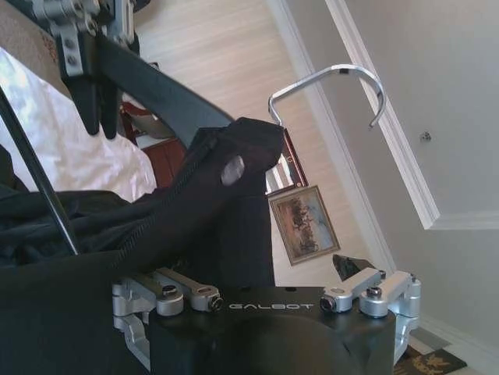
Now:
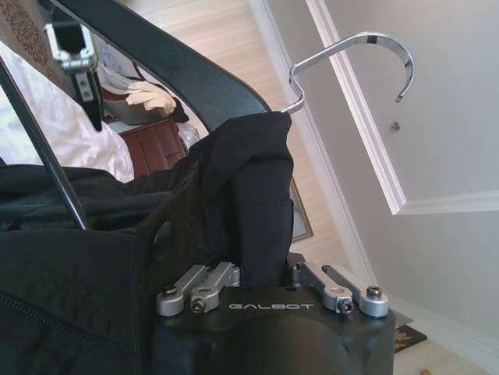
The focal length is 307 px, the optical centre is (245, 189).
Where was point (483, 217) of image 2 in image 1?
out of view
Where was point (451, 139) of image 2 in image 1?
[488, 150]
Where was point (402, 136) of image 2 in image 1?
[434, 147]
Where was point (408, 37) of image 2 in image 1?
[438, 43]
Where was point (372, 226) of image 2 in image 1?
[402, 241]
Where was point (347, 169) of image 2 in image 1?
[375, 180]
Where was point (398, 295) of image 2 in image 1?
[433, 315]
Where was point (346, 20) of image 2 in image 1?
[371, 29]
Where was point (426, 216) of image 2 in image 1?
[462, 232]
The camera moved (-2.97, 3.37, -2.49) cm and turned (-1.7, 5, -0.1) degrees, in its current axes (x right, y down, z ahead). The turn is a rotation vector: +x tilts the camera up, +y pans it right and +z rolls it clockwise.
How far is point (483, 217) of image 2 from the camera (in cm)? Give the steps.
Match in image 1: out of view, so can't triangulate
Depth ≈ 185.5 cm
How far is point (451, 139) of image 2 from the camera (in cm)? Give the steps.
Match in image 1: (488, 150)
Lens distortion: small
Without the rotation = (488, 150) rotated by (1.7, -5, 0.1) degrees = (448, 144)
Shift in y = 144 − 139 = 5 px, too small to triangulate
Depth ≈ 203.9 cm
